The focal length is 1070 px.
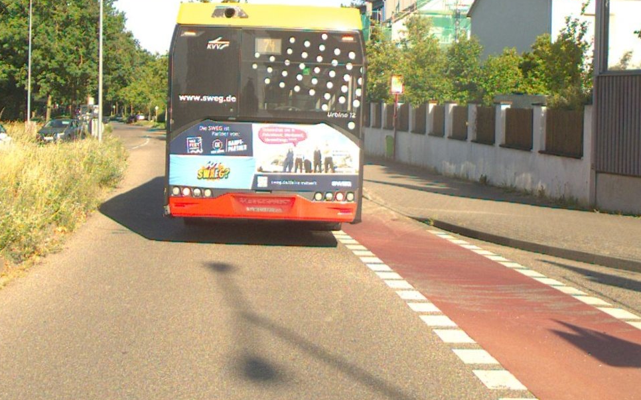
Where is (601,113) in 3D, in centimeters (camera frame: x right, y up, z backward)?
(525, 156, -2030)

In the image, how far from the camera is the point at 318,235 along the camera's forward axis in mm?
16112

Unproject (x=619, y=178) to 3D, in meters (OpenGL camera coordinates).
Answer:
(5.48, 0.39, -19.98)

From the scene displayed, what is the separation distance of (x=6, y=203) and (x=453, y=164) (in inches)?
824

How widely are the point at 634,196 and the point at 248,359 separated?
13583mm

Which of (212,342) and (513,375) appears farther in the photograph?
(212,342)

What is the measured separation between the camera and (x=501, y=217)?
1883 centimetres

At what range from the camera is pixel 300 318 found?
8.98 metres

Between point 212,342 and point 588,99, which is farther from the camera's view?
point 588,99

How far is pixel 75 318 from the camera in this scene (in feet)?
28.1

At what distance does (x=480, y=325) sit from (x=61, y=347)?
11.3ft

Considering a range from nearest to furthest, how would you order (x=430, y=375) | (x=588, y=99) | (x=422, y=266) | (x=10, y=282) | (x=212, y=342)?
(x=430, y=375) → (x=212, y=342) → (x=10, y=282) → (x=422, y=266) → (x=588, y=99)

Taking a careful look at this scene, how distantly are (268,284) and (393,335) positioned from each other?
2.75 meters

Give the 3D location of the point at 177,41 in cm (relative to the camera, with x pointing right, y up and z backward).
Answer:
(-178, 188, -1319)

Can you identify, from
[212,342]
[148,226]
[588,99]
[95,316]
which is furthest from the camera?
[588,99]

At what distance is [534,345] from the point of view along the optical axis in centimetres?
806

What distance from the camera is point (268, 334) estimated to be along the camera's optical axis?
27.3ft

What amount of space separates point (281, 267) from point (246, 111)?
206 cm

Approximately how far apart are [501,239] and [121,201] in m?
7.73

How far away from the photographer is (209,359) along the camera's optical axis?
24.1 feet

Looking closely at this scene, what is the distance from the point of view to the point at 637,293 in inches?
443

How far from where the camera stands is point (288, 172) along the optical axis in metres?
13.3

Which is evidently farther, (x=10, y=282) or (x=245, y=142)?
(x=245, y=142)
